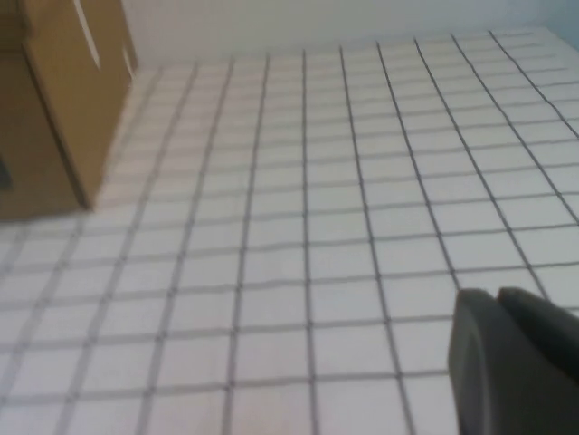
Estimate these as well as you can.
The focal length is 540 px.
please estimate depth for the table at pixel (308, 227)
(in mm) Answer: approx. 418 millimeters
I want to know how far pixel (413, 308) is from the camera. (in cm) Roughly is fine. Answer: approx. 34 centimeters
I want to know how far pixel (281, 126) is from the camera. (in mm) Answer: approx. 563 millimeters
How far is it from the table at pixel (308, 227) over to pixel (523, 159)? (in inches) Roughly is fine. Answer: approx. 8 inches
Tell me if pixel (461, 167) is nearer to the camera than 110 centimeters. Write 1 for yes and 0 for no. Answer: 1
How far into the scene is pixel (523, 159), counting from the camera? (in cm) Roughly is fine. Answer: approx. 46 centimeters
